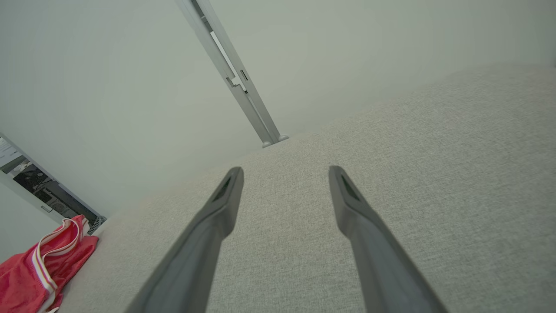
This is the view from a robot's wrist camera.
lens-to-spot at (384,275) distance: 60 millimeters
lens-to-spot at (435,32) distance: 593 millimeters
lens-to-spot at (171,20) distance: 609 millimeters
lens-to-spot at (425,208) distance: 200 millimeters
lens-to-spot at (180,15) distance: 602 millimeters
